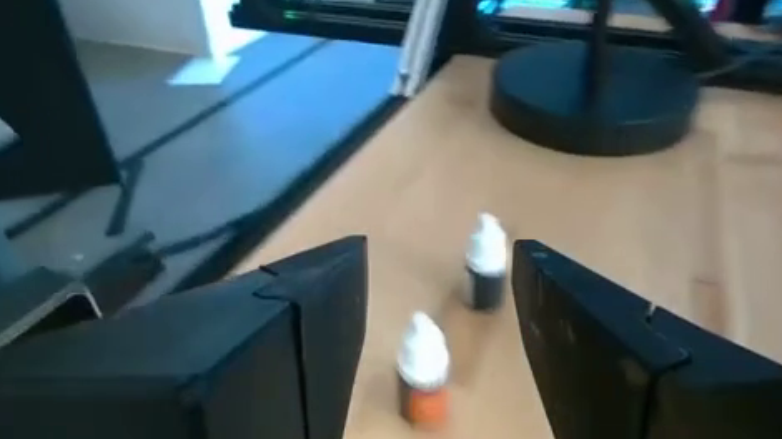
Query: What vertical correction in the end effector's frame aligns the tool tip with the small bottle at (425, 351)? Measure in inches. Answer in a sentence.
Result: The up/down move of the end effector in its own frame that lines it up with the small bottle at (425, 351) is 2.9 in down.
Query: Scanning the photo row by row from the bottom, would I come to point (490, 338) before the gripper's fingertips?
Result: Yes.
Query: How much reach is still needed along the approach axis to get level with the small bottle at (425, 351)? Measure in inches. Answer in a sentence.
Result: Moving straight along its axis, the tool tip reaches the level of the small bottle at (425, 351) after 2.4 in.
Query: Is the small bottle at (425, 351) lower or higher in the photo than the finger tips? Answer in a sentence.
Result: The small bottle at (425, 351) is lower in the photo.
